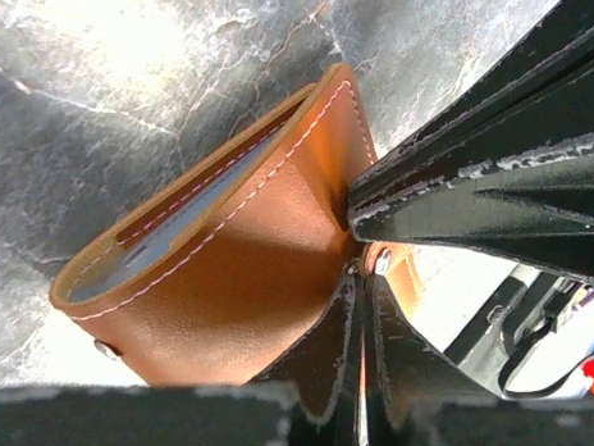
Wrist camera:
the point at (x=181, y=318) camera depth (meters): 0.12
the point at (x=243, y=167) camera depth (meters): 0.12
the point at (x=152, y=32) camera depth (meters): 0.10
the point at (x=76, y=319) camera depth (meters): 0.11
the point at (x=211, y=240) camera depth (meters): 0.11
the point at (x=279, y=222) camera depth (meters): 0.12
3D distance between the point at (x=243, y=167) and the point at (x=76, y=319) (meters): 0.04
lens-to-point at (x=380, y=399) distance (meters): 0.07
